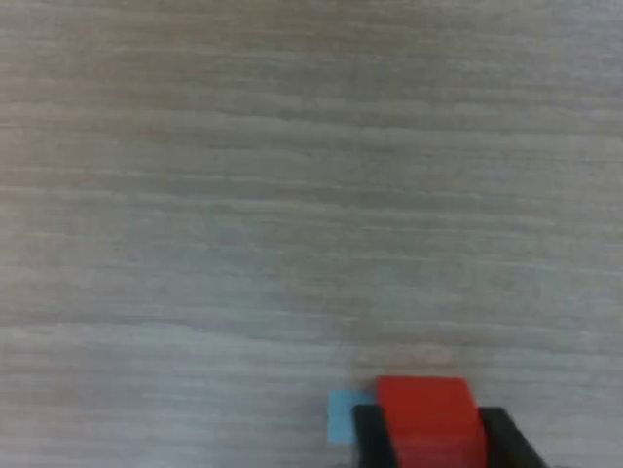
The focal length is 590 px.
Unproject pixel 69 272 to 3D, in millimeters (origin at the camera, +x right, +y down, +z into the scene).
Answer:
(-65, 10, 162)

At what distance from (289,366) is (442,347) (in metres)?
0.043

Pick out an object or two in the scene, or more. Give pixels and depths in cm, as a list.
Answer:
- red cube (427,420): 15.4 cm

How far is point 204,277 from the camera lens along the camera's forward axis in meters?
0.161

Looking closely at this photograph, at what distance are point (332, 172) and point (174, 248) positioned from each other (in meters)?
0.047

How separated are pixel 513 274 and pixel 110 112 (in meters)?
0.111

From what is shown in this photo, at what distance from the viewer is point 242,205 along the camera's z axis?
0.504 ft

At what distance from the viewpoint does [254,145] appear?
148 mm

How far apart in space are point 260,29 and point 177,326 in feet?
0.270

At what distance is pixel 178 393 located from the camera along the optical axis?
0.175m

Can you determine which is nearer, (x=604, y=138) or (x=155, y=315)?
(x=604, y=138)

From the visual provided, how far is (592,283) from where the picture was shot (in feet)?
0.520

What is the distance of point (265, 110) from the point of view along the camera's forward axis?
0.145 m

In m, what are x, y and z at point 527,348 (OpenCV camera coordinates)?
(0.060, 0.031, 0.166)

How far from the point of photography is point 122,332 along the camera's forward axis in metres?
0.168

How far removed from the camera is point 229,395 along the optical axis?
6.88 inches

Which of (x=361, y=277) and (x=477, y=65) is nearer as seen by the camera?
(x=477, y=65)
